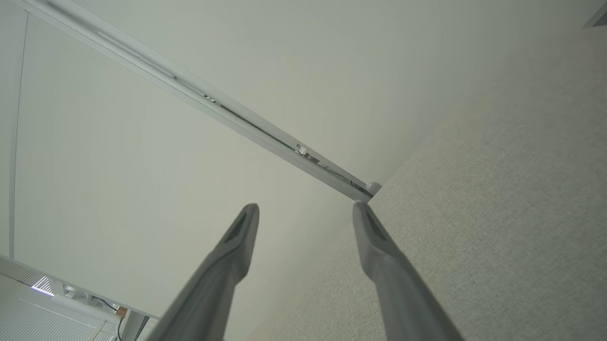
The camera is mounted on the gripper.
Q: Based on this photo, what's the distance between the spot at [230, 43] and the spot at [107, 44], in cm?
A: The spot at [230, 43] and the spot at [107, 44] sit about 31.0 cm from each other.
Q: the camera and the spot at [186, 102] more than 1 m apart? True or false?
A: false
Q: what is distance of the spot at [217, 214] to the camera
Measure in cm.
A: The estimated depth of the spot at [217, 214] from the camera is 80.6 cm.
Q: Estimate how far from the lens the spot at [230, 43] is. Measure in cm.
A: The range from the camera to the spot at [230, 43] is 58.5 cm.
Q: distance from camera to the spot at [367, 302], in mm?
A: The estimated depth of the spot at [367, 302] from the camera is 302 mm.
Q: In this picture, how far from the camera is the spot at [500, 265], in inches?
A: The spot at [500, 265] has a depth from the camera of 7.5 in.
